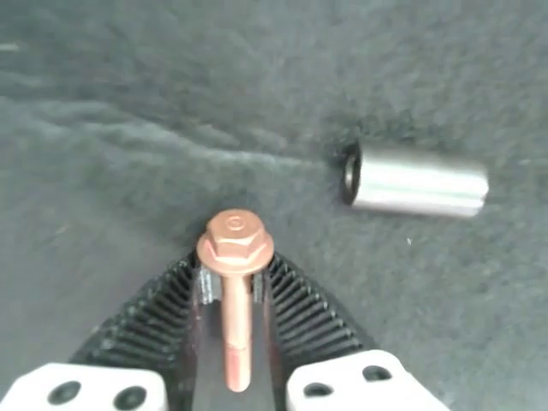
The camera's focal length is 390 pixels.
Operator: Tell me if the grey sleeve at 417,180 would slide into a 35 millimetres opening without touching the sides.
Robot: Yes
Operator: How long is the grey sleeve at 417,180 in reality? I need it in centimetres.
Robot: About 3.9 centimetres
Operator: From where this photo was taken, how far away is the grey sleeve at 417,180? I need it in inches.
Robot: About 4.2 inches
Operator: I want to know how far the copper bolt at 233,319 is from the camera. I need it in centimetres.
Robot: About 12.4 centimetres
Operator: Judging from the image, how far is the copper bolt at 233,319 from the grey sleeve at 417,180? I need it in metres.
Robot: About 0.070 metres
